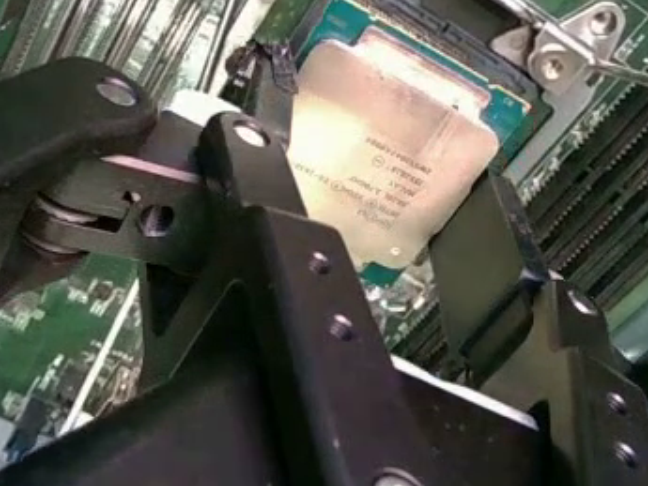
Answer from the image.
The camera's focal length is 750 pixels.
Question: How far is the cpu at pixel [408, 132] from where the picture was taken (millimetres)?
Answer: roughly 149 millimeters

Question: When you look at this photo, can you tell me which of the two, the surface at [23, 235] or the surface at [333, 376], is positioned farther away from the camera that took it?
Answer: the surface at [23, 235]

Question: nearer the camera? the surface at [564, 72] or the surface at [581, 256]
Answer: the surface at [564, 72]

